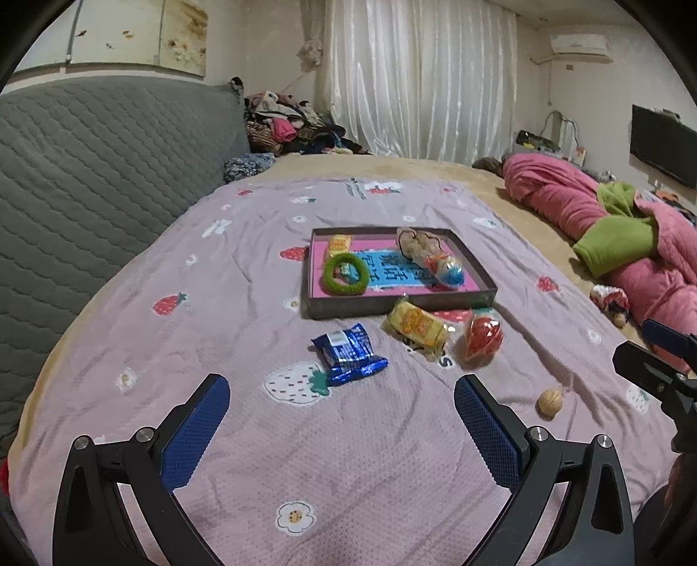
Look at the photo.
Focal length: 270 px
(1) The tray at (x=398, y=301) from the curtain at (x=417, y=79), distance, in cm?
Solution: Roughly 273.3 centimeters
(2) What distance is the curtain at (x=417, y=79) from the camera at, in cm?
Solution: Roughly 191.7 centimeters
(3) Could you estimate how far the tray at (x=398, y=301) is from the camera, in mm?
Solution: Roughly 370 millimeters
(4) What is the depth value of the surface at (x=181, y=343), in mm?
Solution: Roughly 316 millimeters
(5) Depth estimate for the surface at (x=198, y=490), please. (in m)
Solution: Roughly 0.172 meters
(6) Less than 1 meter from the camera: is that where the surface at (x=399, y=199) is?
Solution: Yes
